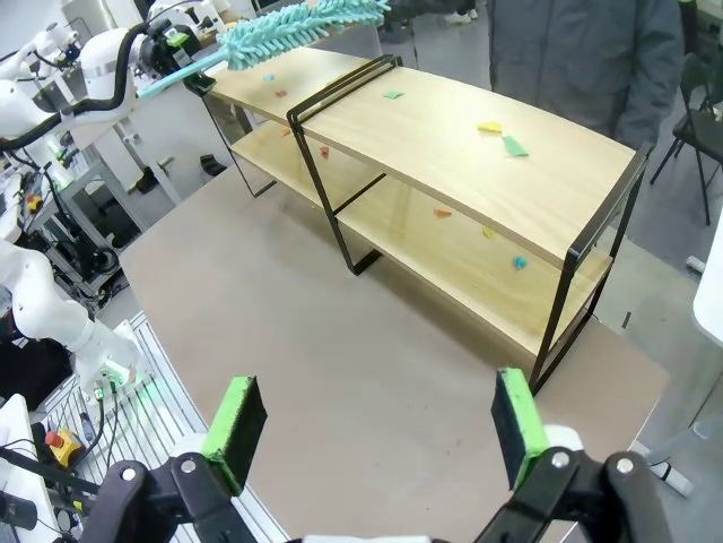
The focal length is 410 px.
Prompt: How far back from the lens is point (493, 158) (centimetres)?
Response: 41.4

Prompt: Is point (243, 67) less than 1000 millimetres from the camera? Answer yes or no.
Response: yes

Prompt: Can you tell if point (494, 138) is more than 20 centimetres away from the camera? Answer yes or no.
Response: yes

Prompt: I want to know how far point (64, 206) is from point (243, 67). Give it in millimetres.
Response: 1843

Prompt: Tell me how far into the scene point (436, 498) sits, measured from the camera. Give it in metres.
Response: 0.520

